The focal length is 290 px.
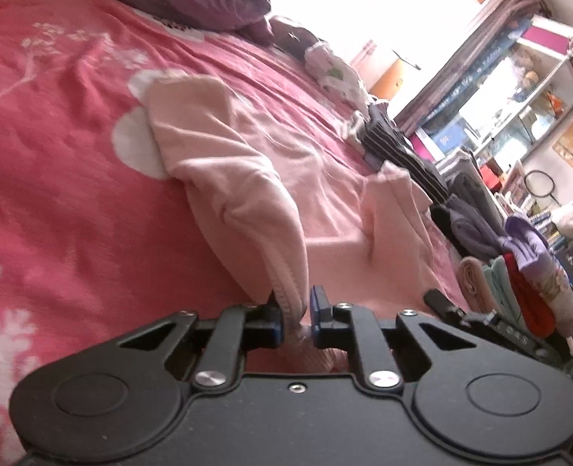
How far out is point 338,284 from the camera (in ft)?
0.735

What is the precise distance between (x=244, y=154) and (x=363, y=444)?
0.199 metres

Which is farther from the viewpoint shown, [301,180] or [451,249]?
[451,249]

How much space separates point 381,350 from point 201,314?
5.05 inches

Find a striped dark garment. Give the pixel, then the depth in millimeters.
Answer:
[399, 148], 465 millimeters

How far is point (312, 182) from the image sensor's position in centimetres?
30.0

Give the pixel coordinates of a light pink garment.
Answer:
(257, 176)

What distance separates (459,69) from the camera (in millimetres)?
1666

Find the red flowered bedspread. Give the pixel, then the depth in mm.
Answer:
(60,192), 149 mm

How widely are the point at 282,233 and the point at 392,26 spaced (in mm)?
3594

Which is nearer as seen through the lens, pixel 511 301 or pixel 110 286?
pixel 110 286

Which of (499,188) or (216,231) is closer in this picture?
(216,231)

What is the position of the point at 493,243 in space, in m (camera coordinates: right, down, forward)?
(0.429, 0.025, 0.498)

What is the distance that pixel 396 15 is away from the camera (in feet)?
8.097

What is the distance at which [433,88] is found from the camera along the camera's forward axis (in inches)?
72.24

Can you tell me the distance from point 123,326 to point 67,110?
0.600ft

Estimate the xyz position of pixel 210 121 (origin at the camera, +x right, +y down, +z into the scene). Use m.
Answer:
(-0.068, -0.099, 0.242)

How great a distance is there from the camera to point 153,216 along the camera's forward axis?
18.8cm

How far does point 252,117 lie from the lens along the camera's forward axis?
0.331 m

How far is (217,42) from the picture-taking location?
19.41 inches
